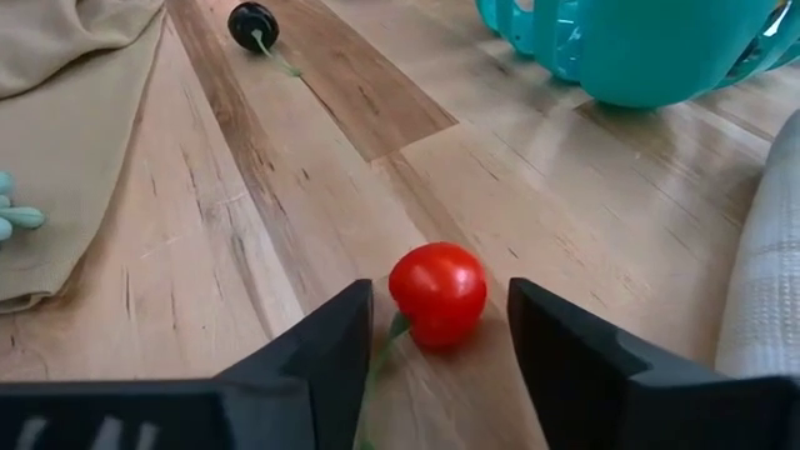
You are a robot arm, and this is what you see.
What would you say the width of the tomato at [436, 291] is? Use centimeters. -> Approximately 2.2 cm.
